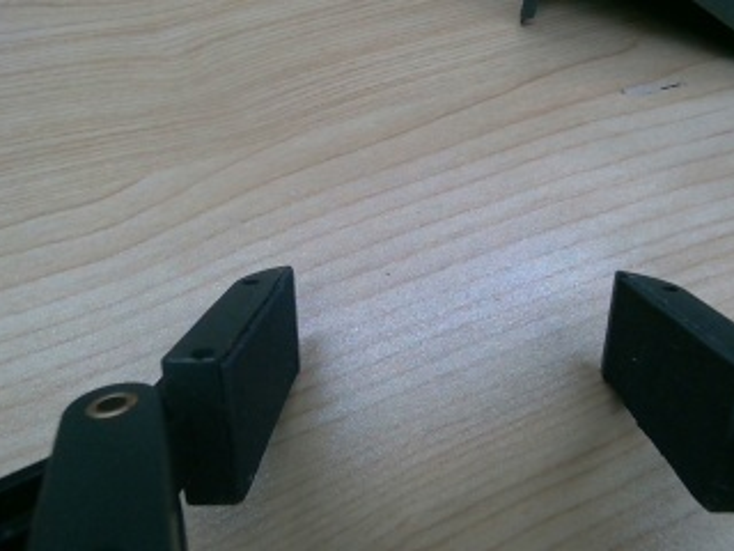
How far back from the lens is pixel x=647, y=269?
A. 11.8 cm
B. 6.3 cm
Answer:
A
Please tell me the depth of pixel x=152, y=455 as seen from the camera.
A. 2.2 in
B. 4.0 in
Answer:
A
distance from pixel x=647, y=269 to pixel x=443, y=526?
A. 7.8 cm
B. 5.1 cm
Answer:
A
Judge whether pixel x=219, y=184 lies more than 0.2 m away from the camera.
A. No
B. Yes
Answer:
A
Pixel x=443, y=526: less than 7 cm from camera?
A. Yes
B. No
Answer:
B
